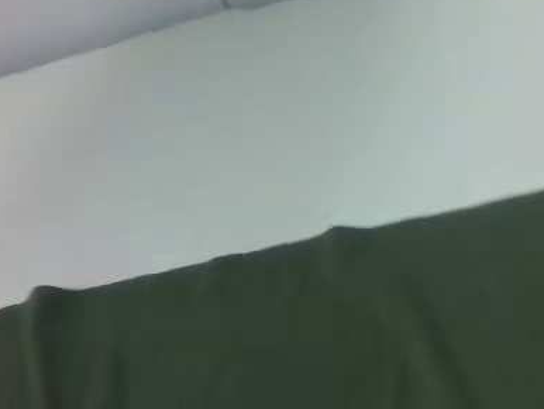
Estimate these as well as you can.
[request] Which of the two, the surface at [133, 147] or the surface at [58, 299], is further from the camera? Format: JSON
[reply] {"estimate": "surface at [133, 147]"}
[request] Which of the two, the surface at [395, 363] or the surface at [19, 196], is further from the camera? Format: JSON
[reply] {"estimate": "surface at [19, 196]"}
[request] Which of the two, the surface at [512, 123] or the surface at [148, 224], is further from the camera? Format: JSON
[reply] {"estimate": "surface at [148, 224]"}
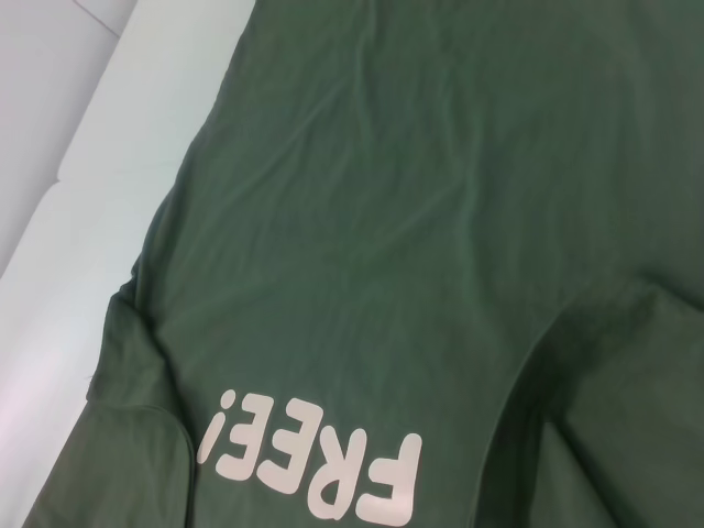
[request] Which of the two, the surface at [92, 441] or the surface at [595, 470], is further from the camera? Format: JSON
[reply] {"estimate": "surface at [92, 441]"}
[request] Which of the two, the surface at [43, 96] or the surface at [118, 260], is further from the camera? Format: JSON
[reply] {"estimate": "surface at [43, 96]"}
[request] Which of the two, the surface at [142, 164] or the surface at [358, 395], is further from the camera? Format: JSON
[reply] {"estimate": "surface at [142, 164]"}
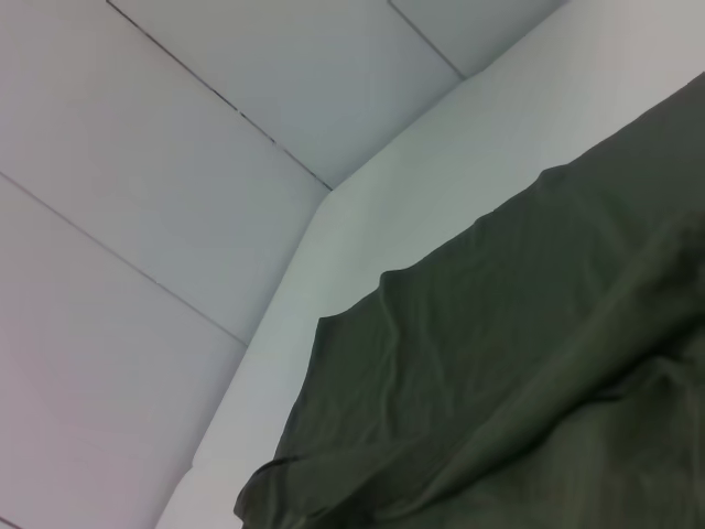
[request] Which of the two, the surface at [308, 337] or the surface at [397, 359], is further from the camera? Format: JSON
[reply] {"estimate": "surface at [308, 337]"}
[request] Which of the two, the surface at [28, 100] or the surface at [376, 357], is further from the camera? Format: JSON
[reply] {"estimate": "surface at [28, 100]"}
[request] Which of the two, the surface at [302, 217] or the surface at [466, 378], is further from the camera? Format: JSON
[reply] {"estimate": "surface at [302, 217]"}
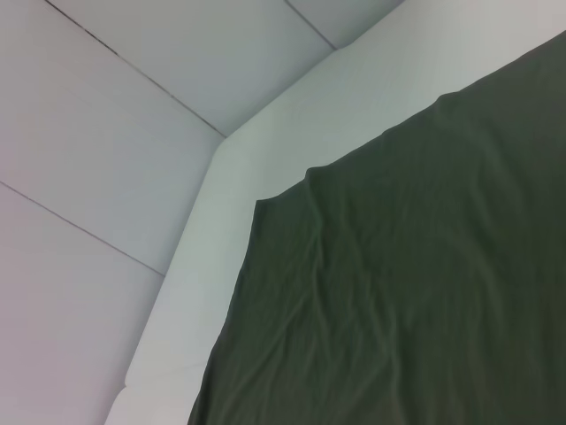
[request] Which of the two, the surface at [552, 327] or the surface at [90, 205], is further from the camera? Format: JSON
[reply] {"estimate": "surface at [90, 205]"}
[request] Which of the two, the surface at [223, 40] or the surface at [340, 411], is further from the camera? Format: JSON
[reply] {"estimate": "surface at [223, 40]"}
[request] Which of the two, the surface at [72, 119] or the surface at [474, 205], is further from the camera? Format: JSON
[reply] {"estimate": "surface at [72, 119]"}
